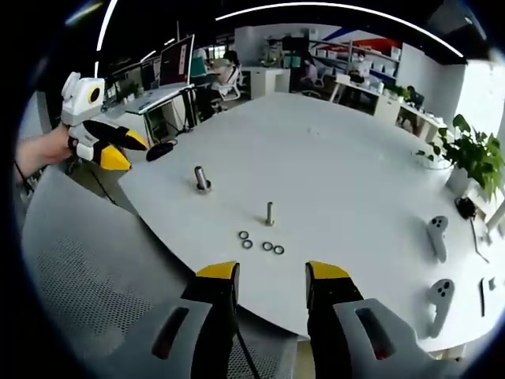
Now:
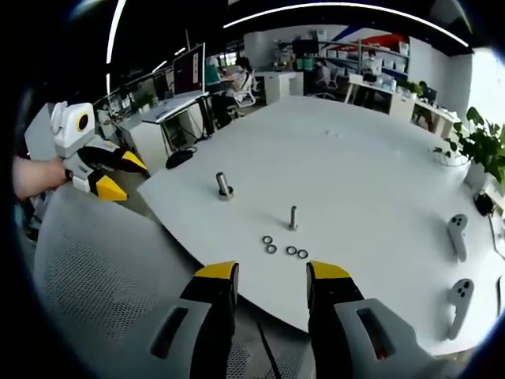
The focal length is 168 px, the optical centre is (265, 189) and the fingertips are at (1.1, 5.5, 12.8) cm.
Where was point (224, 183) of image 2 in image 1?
[202, 177]
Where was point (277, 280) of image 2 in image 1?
[253, 276]
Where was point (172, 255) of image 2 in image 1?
[149, 248]
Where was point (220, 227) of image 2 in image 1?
[197, 221]
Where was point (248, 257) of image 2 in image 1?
[225, 252]
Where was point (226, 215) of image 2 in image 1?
[203, 209]
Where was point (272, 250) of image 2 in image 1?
[248, 245]
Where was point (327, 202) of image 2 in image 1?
[306, 199]
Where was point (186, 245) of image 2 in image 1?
[162, 238]
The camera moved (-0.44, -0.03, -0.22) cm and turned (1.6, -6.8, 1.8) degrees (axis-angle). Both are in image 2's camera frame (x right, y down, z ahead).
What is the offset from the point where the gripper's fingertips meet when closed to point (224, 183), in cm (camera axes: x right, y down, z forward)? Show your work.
In image 1: (202, 177)
Lens distortion: small
Corrected for the turn = (202, 177) rotated by (-1.6, 6.8, -1.8) degrees = (224, 184)
Shift in y = 184 - 183 = 1 px, too small to triangulate
Depth ≈ 35.0 cm
Right of the camera ≈ -8.9 cm
Down from the camera ≈ -1.3 cm
From the fingertips = (right, down, depth) - fingertips = (-8.9, -1.3, 35.0) - (1.1, 5.5, 12.8) = (-10.0, -6.8, 22.2) cm
Is that point where the fingertips would close? no
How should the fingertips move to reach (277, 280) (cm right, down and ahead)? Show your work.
In image 1: (253, 276)
Lens distortion: too large to triangulate
Depth ≈ 23.4 cm
Right of the camera ≈ 1.8 cm
Down from the camera ≈ 14.2 cm
From the fingertips = (right, down, depth) - fingertips = (1.8, 14.2, 23.4) - (1.1, 5.5, 12.8) = (0.7, 8.7, 10.6) cm
Is that point where the fingertips would close? no
